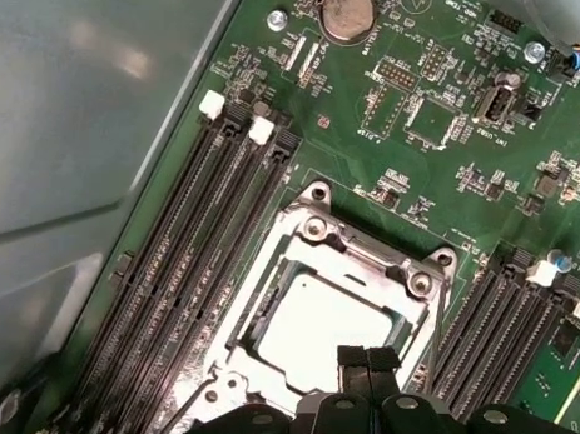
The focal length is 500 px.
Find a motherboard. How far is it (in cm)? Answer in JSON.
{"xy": [388, 163], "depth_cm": 19.4}
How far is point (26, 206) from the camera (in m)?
0.128
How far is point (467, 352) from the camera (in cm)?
19.3
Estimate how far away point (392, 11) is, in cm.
19.2
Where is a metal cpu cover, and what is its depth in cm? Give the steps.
Position in the image: (325, 288)
Edge pixels: (248, 274), (418, 360)
Span in the image = √((418 - 248)² + (360 - 274)²) = 191 px
Physical span ≈ 7.6 cm
Distance from the camera = focal length × physical span / span in the image = 500 × 7.6 / 191 = 19.9 cm
